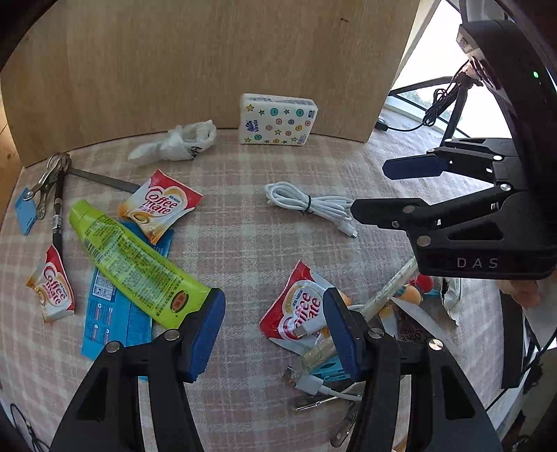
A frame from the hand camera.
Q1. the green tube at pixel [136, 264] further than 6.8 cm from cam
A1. yes

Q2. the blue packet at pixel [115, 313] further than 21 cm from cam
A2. no

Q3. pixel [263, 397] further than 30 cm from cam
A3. no

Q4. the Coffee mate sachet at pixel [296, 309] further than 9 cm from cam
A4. yes

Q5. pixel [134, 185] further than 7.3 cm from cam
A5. yes

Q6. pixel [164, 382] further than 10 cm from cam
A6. no

